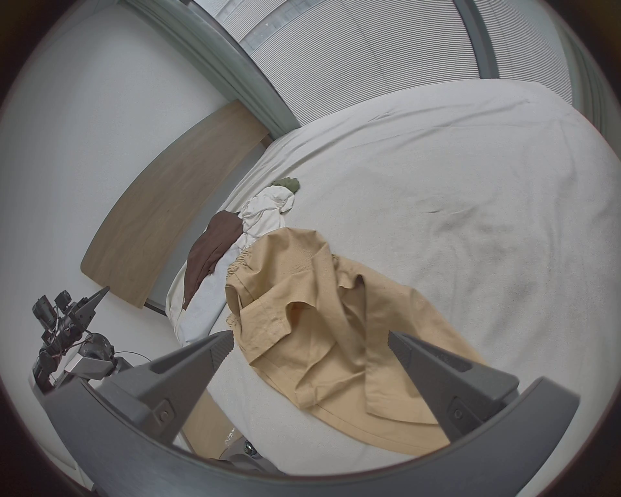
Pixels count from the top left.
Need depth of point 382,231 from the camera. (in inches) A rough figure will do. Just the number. 10
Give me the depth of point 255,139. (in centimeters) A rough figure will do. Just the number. 111
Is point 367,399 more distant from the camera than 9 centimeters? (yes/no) Yes.
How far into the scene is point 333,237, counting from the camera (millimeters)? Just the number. 319
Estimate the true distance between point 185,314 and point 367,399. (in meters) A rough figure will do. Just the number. 0.51
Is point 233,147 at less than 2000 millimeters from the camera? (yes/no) Yes.
